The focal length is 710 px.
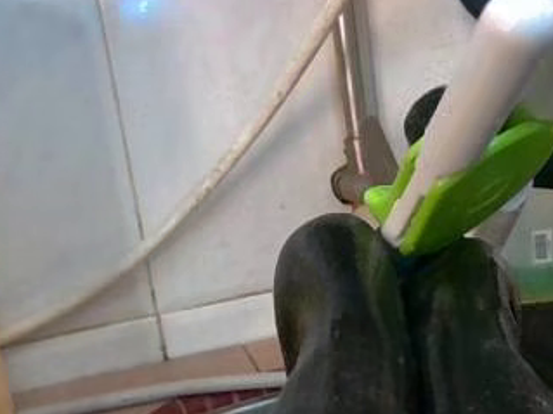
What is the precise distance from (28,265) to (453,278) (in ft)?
1.45

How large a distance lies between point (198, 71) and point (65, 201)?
128 millimetres

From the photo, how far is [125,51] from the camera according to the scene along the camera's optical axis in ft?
1.60

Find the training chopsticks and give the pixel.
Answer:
[508,97]

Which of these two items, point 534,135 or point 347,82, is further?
point 347,82

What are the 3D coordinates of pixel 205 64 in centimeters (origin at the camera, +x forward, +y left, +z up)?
(50.3, 4.9, 9.9)

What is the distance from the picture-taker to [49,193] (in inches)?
19.04

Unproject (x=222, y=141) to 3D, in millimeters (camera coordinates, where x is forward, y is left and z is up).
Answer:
(510, 38, 46)

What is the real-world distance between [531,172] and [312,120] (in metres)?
0.44

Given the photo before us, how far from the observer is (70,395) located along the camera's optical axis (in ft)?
1.55

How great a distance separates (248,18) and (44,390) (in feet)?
0.97

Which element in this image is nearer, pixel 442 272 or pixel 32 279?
pixel 442 272

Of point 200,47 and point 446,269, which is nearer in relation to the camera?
point 446,269

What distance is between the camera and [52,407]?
43.9 centimetres

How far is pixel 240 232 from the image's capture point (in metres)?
0.52

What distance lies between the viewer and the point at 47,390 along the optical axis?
0.49m

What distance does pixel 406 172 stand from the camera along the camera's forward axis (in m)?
0.09

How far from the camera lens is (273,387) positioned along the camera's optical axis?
45.3 centimetres
